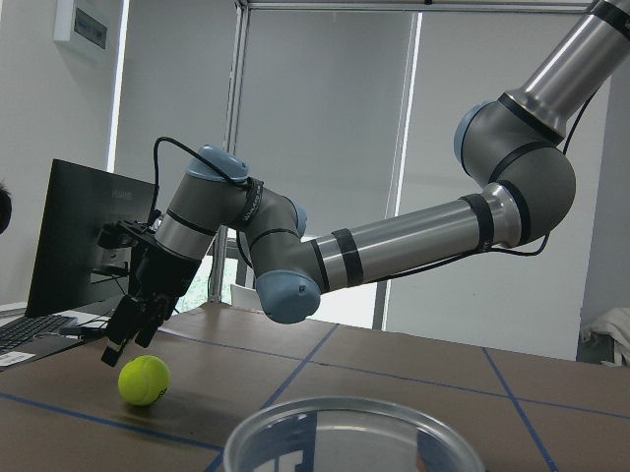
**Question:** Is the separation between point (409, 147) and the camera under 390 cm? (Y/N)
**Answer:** Y

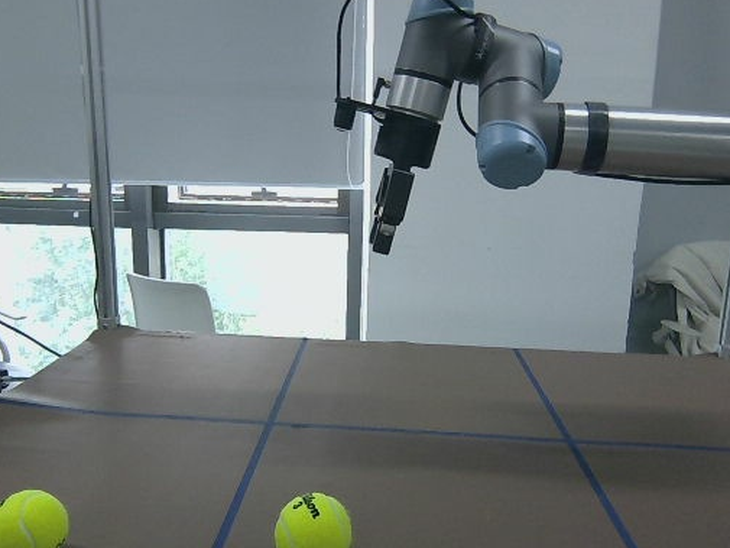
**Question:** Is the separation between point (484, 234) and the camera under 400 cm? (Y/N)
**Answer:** Y

